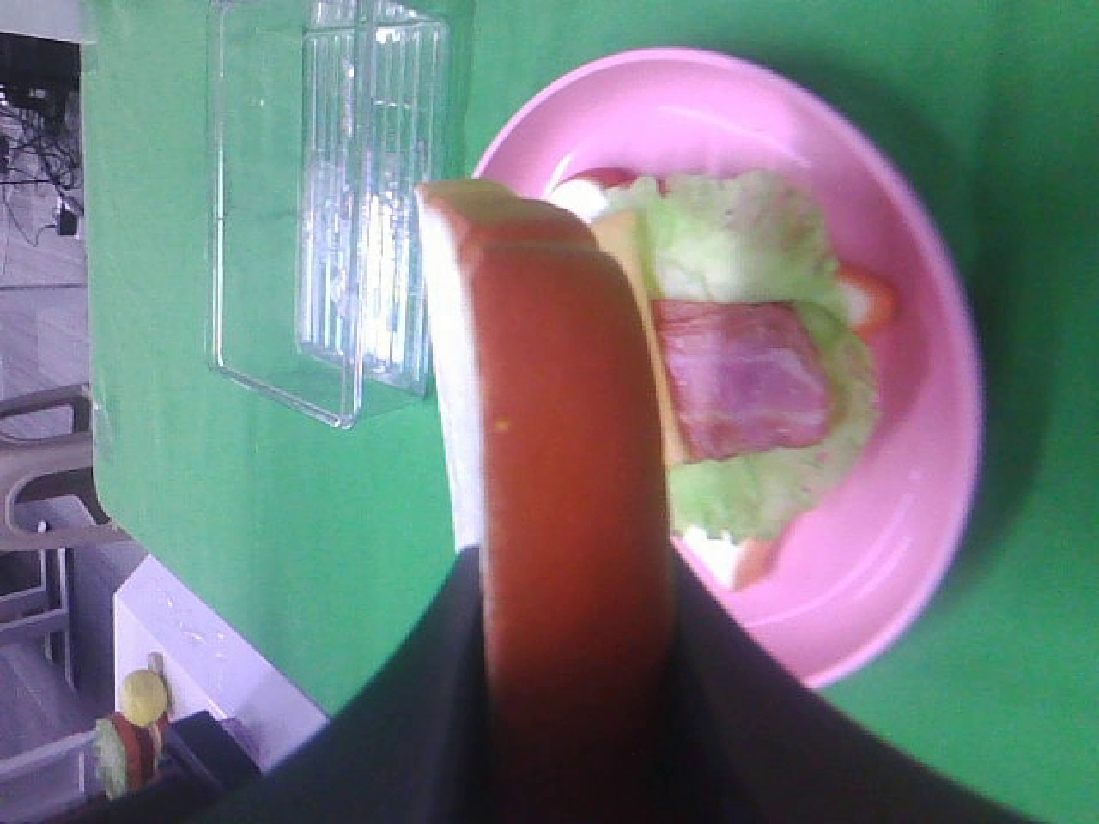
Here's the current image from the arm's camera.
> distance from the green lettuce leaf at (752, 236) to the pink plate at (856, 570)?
Just about 105 millimeters.
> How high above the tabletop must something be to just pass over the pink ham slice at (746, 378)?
It reaches 36 millimeters.
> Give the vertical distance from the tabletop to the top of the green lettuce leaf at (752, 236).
It reaches 30 millimeters.
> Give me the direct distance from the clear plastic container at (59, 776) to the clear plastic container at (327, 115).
It comes to 1525 millimeters.
